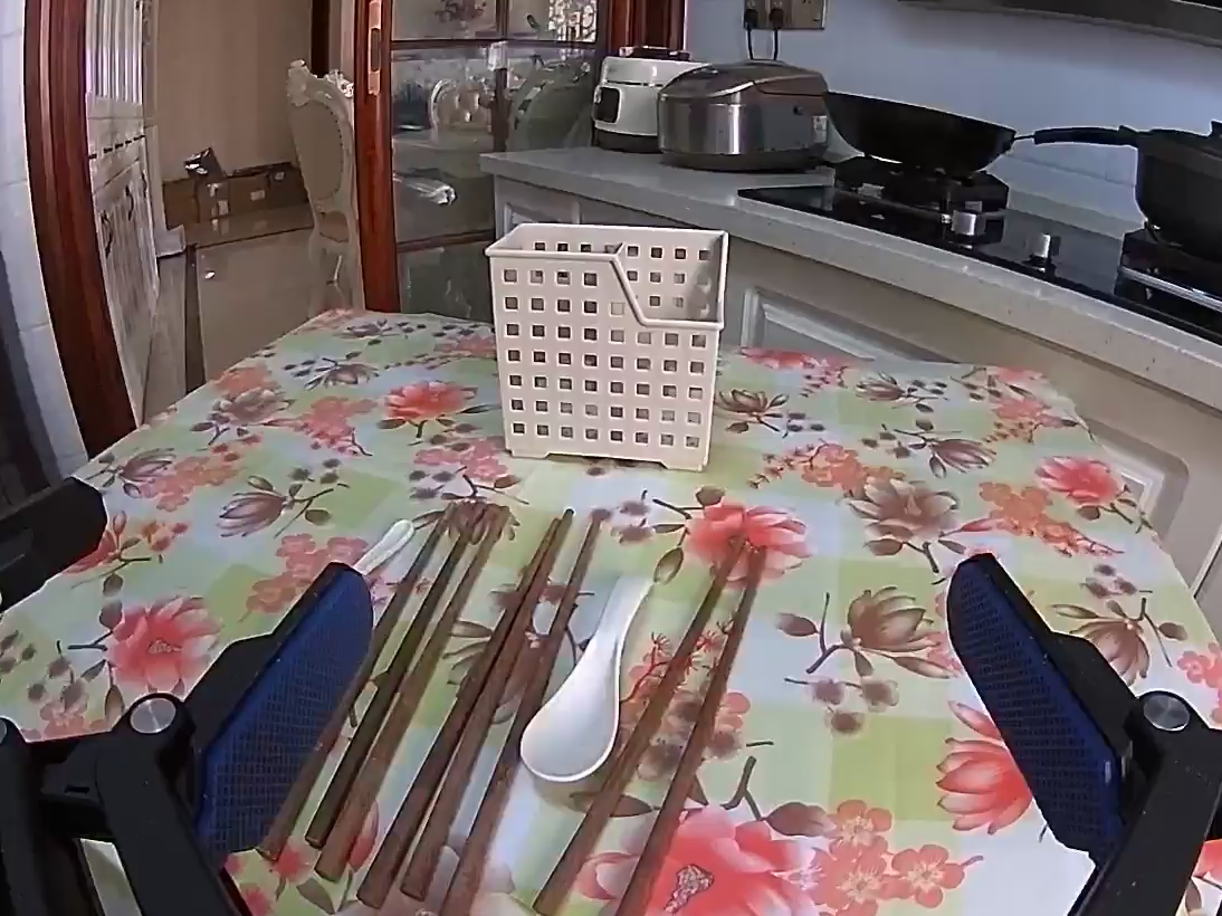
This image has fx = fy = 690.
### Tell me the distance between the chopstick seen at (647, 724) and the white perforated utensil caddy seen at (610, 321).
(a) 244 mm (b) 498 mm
(a)

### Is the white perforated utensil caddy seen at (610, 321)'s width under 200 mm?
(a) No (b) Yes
(b)

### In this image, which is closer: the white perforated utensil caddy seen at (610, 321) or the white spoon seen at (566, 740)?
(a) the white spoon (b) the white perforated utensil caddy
(a)

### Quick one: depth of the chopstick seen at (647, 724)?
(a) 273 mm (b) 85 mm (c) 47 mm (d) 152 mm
(a)

